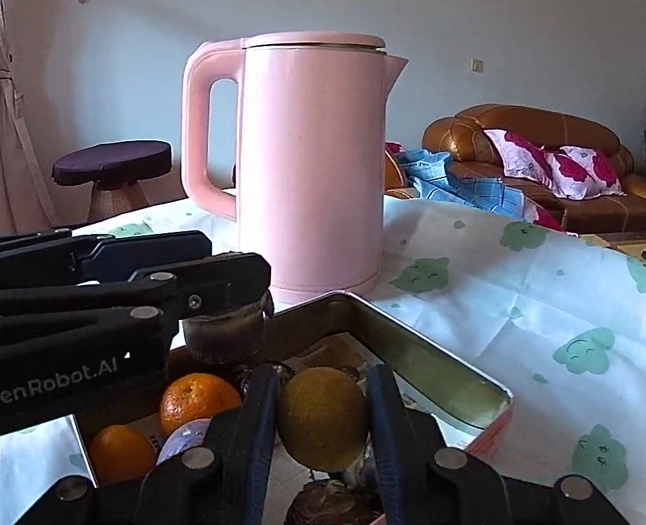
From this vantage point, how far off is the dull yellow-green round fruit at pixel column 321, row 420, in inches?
4.0 inches
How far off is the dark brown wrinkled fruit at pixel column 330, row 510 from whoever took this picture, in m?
0.162 meters
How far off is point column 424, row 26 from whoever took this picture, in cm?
237.6 centimeters
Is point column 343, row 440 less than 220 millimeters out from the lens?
yep
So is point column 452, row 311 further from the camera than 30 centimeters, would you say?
yep
